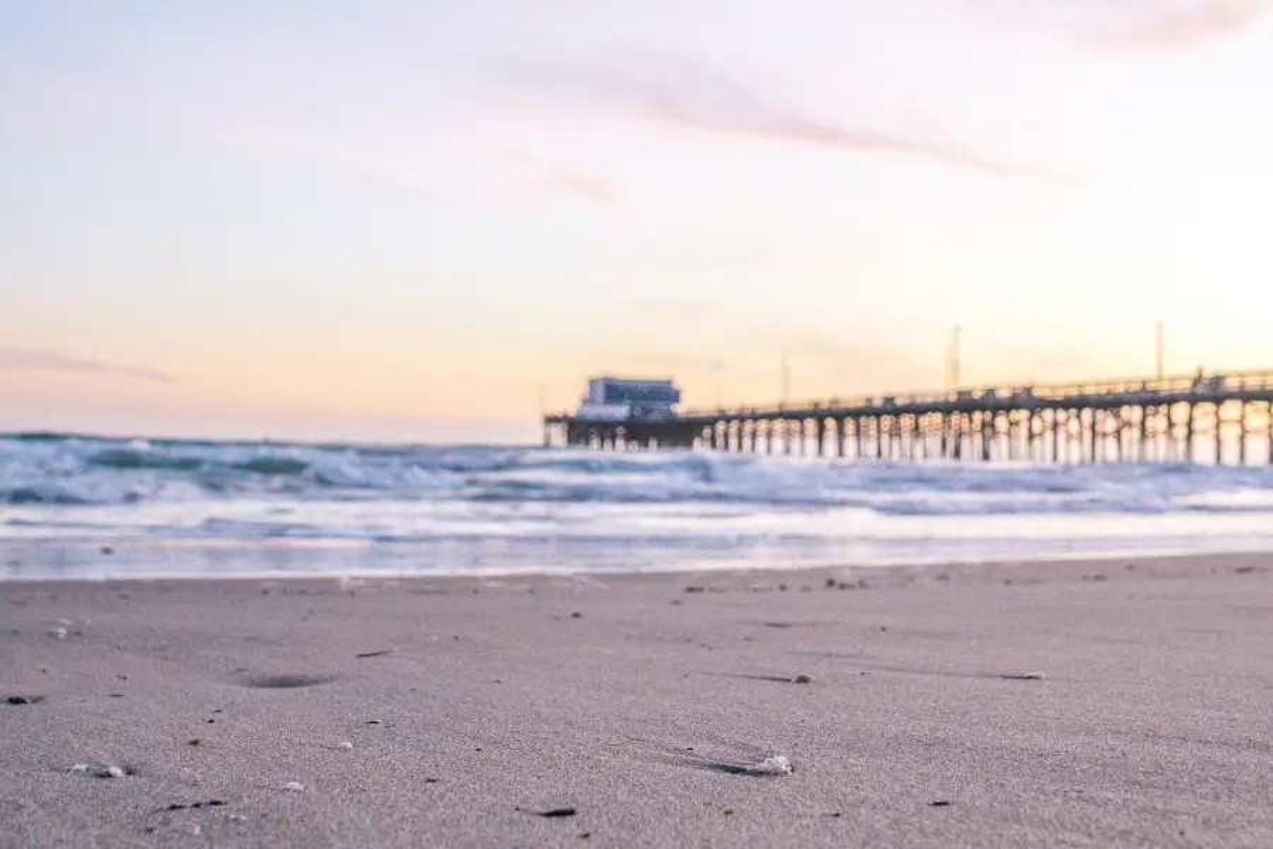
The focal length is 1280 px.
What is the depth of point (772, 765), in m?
2.798
